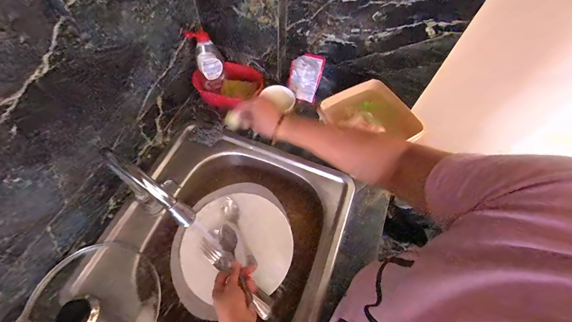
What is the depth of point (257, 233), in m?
0.58
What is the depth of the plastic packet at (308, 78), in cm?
73.1
